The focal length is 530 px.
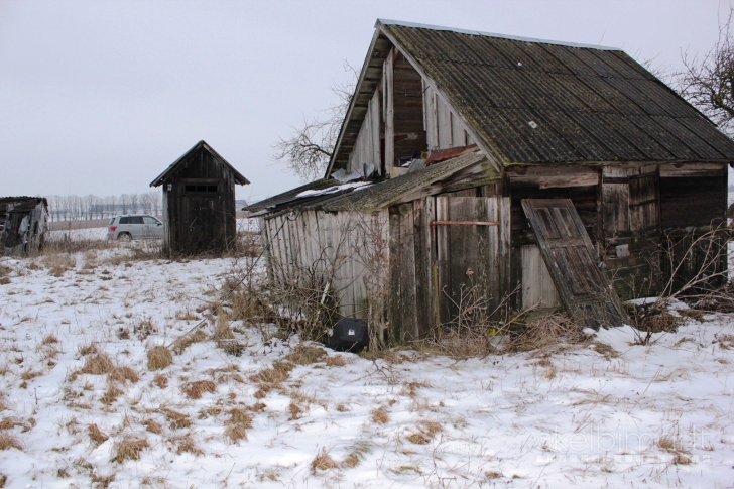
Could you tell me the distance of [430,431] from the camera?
4363 mm

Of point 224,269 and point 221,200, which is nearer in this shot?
point 224,269

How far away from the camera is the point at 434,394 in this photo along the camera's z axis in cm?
521

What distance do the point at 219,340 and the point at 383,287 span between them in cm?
228

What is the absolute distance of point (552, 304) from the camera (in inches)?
305

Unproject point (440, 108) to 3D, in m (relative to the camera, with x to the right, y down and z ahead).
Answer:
(1.21, -2.25, 8.76)

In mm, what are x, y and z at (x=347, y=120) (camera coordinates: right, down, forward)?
(-426, -2688, 11477)

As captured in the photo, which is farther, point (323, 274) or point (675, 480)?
point (323, 274)

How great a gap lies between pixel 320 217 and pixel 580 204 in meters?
3.95

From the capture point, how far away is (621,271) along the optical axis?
27.6 feet

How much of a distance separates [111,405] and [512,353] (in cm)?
449

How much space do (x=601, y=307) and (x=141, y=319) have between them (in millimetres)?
6789

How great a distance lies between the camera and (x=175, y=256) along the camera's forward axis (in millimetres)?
16281

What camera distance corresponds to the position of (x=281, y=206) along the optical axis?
1030 cm

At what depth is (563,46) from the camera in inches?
460

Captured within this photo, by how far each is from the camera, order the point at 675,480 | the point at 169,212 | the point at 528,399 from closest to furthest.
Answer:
the point at 675,480, the point at 528,399, the point at 169,212

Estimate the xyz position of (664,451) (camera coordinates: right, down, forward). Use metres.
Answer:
(2.20, 1.53, 3.91)

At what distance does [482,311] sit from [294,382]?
9.13 ft

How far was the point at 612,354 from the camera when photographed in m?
6.11

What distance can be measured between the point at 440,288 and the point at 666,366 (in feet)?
9.00

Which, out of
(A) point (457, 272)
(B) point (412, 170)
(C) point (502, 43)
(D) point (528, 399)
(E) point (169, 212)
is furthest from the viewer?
(E) point (169, 212)

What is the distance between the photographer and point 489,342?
21.5ft

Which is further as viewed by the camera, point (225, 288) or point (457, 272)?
point (225, 288)
